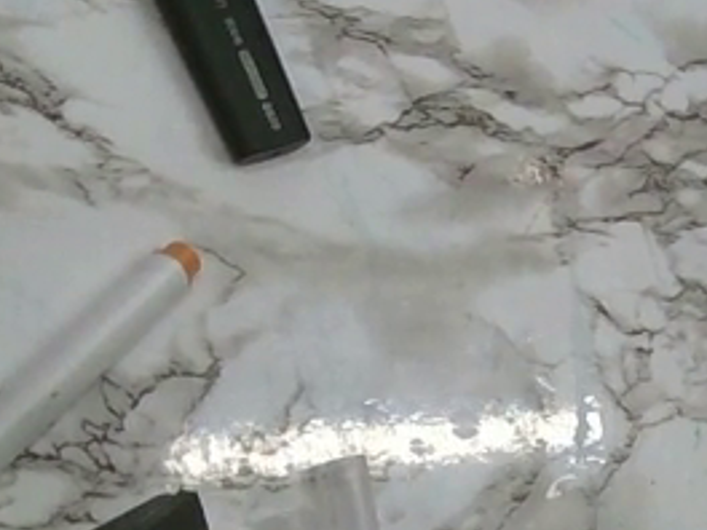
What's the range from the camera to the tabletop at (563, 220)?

34.9 cm

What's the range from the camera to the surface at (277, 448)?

28.8 cm

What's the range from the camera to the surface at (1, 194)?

28.3 cm

